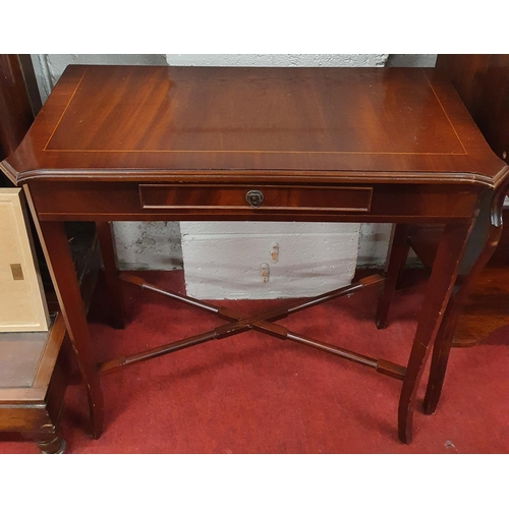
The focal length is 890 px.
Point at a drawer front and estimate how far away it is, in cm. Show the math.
Position in the image: (255, 196)
Edges: (140, 196), (371, 199)
Apparent span = √((371 − 140)² + (199 − 196)²) = 231 px
True span ≈ 41.1 cm
Distance = focal length × true span ÷ apparent span = 890 × 41.1 ÷ 231 = 158.4 cm
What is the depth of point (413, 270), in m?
2.447
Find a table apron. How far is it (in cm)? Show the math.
Position in the image: (250, 205)
Edges: (34, 202), (476, 205)
Apparent span = √((476 − 34)² + (205 − 202)²) = 442 px
True span ≈ 79.4 cm
Distance = focal length × true span ÷ apparent span = 890 × 79.4 ÷ 442 = 159.9 cm
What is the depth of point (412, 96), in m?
1.776
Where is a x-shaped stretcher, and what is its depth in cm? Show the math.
Position in the image: (258, 325)
Edges: (105, 361), (404, 368)
Apparent span = √((404 − 105)² + (368 − 361)²) = 299 px
True span ≈ 68.4 cm
Distance = focal length × true span ÷ apparent span = 890 × 68.4 ÷ 299 = 203.6 cm
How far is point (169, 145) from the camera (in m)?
1.617
